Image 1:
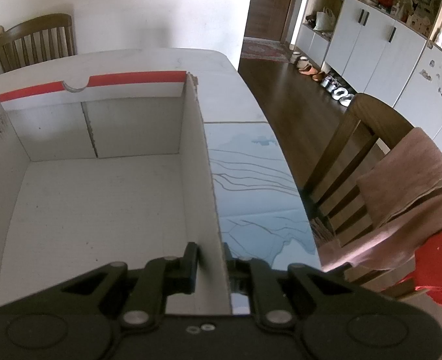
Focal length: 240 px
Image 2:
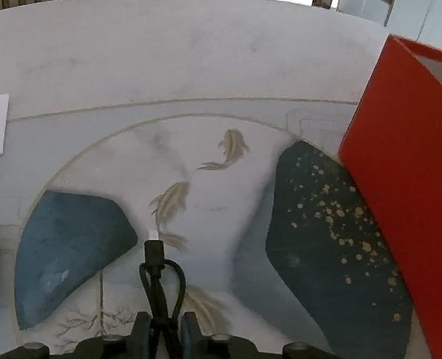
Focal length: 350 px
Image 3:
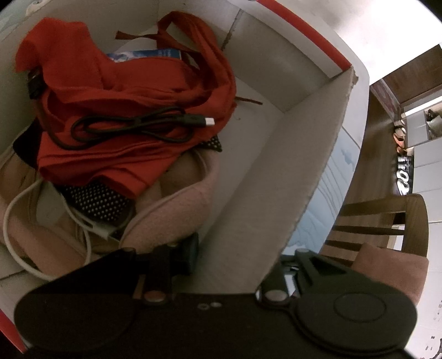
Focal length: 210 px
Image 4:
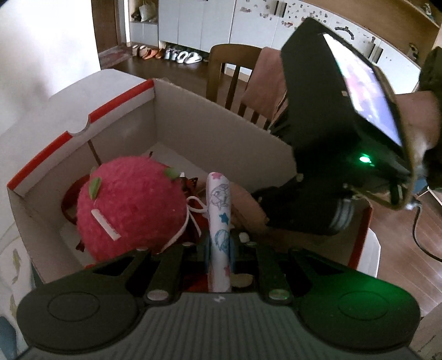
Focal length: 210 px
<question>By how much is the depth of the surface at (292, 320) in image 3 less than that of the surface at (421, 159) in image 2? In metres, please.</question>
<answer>0.136</answer>
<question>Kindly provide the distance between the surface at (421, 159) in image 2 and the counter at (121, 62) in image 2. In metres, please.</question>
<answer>0.269</answer>
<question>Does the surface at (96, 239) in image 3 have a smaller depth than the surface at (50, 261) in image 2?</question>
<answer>Yes</answer>
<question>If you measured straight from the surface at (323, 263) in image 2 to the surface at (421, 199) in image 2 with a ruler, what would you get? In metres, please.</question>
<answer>0.071</answer>
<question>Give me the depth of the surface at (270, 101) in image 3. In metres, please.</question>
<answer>0.193</answer>
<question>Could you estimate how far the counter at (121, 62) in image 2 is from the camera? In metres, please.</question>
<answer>0.321</answer>
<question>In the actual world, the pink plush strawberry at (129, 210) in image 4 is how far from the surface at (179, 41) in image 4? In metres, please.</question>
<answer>2.430</answer>
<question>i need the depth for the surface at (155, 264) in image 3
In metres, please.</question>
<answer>0.075</answer>
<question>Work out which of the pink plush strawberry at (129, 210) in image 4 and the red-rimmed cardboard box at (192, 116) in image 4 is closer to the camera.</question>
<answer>pink plush strawberry</answer>
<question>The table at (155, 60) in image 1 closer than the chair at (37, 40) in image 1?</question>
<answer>Yes</answer>
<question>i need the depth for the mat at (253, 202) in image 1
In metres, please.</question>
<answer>0.267</answer>
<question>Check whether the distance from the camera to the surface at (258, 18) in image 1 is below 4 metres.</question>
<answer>Yes</answer>
